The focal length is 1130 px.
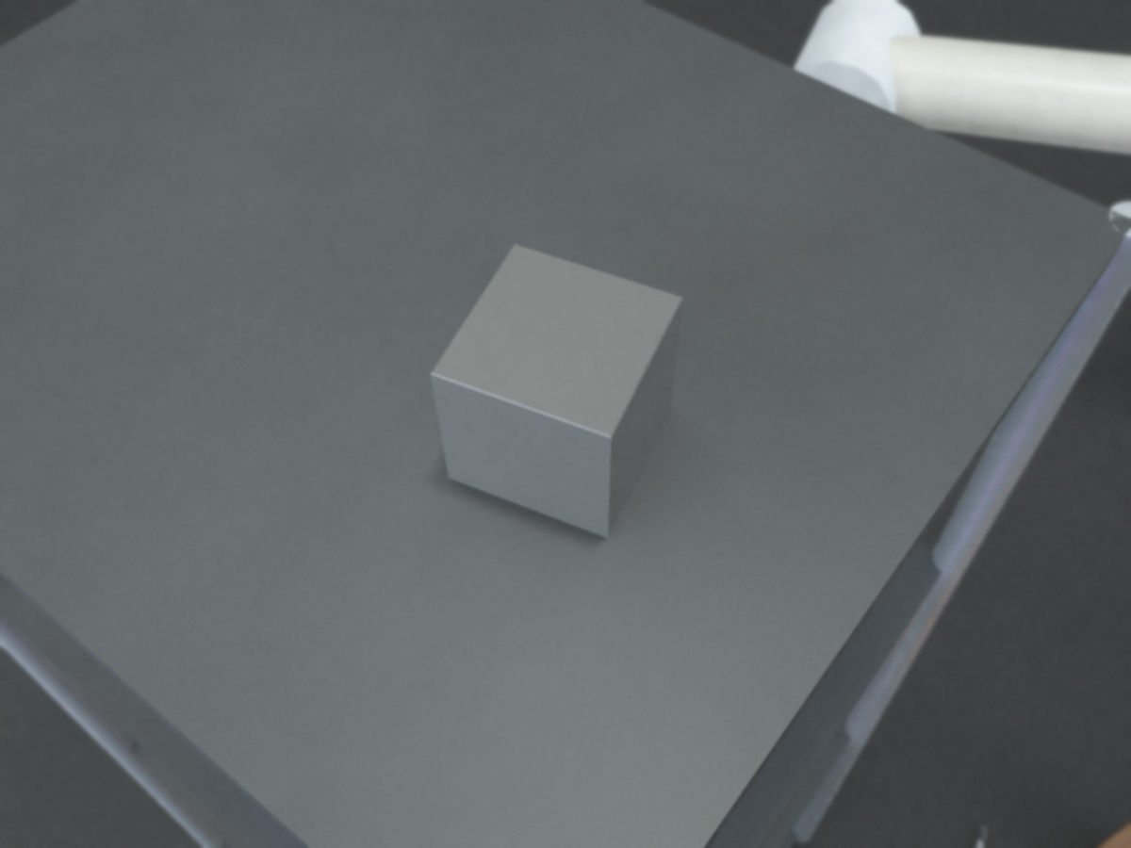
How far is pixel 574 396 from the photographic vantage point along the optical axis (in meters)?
0.211

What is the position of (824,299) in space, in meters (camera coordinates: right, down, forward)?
(0.062, -0.030, 0.273)

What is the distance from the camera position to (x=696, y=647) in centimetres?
22.1

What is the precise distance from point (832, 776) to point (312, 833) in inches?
18.89

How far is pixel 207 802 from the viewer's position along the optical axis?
0.383 meters

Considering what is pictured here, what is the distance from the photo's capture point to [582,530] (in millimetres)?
237

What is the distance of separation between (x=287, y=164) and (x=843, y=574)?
18.0cm

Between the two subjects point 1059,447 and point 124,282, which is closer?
point 124,282

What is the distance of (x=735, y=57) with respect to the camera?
0.327m

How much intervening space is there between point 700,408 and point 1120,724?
0.656 meters

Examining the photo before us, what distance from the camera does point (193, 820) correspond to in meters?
0.672

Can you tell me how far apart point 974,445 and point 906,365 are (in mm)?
25

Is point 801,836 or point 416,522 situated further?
point 801,836

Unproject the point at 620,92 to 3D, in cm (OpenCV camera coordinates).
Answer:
(1.6, -9.3, 31.8)

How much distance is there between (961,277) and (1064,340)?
62mm

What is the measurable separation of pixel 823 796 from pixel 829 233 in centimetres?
45.8

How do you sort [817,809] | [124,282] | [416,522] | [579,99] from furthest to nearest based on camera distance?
[817,809], [579,99], [124,282], [416,522]

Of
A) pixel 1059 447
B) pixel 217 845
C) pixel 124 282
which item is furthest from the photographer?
pixel 1059 447

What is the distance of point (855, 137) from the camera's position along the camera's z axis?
0.306 metres

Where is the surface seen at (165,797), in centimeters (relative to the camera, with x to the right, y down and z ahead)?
(-22.4, 20.9, 63.2)

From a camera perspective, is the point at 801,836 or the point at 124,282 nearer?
the point at 124,282

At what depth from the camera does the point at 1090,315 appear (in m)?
0.307

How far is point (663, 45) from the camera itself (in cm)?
33.0
